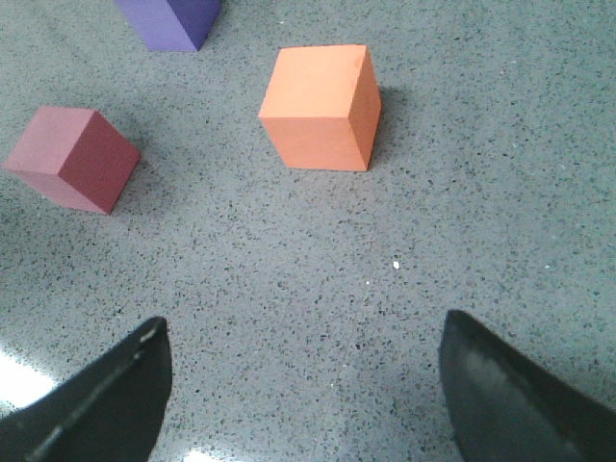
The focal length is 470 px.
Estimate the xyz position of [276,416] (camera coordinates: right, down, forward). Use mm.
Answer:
(-16, 113, 274)

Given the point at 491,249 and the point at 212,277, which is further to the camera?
the point at 212,277

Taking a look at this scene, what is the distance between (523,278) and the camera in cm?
27.1

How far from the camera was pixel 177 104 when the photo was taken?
1.395 feet

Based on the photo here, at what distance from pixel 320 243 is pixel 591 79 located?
212 millimetres

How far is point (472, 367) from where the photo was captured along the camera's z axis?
0.098 m

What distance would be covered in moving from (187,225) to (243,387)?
0.130 metres

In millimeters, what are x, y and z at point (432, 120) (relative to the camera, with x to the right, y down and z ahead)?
(92, -71, 341)

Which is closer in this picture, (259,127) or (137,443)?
(137,443)

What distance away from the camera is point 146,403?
100mm

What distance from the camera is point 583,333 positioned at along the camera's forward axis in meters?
0.250

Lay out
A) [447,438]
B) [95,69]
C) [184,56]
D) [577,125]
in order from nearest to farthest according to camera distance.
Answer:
[447,438] < [577,125] < [184,56] < [95,69]

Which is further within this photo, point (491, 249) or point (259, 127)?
point (259, 127)

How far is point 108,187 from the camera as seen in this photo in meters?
0.379

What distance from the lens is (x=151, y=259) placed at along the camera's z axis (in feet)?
1.156

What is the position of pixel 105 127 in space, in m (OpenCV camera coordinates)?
(-0.153, -0.071, 0.367)

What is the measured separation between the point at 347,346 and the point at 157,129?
0.845ft

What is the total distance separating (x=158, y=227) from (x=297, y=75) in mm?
157

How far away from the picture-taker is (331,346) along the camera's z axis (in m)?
0.284

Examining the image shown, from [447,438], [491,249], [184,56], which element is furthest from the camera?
[184,56]

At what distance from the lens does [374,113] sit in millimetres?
342

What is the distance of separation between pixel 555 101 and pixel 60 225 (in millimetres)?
387

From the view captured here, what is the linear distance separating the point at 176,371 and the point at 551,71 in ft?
1.061
